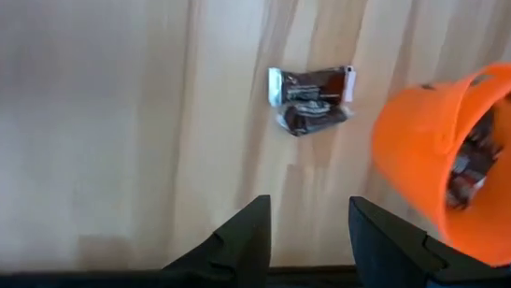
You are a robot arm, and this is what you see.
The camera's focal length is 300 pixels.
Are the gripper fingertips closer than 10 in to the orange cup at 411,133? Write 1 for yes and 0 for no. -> 1
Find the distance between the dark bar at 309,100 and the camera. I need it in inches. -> 10.2 in.
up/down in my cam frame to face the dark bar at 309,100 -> Up.
